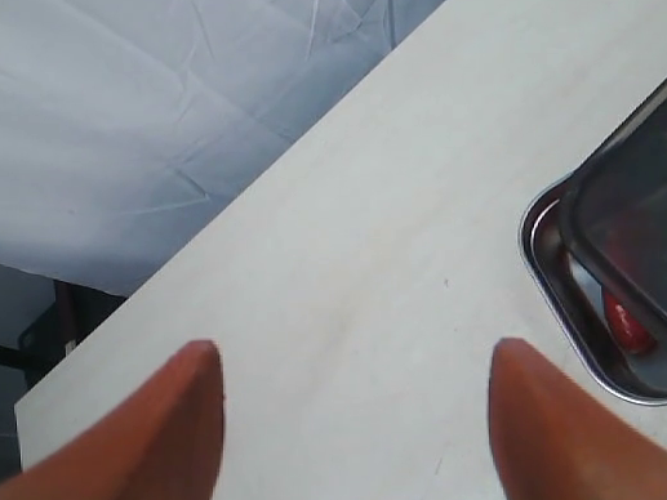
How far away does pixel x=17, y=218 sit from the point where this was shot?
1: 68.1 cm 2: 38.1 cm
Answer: 1
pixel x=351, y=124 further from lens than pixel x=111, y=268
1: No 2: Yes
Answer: 1
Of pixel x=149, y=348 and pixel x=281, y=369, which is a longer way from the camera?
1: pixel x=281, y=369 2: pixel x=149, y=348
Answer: 2
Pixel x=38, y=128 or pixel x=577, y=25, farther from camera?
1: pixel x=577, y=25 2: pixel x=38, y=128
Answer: 2
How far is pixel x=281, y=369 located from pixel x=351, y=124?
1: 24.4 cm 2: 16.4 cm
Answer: 1
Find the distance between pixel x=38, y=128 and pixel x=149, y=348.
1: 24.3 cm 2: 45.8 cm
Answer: 1
